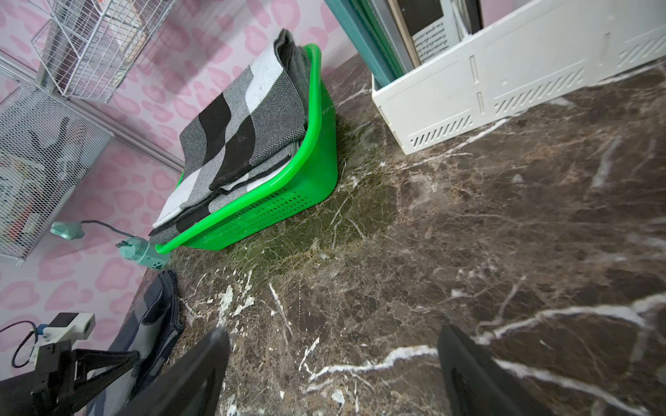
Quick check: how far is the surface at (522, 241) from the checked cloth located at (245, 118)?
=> That's roughly 34.1 centimeters.
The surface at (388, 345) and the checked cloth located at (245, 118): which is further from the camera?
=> Looks like the checked cloth located at (245, 118).
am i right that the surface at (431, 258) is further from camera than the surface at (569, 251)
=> yes
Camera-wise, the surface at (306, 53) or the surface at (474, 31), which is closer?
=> The closer one is the surface at (474, 31).
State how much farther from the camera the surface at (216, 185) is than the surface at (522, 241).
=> Just about 13.3 centimeters.
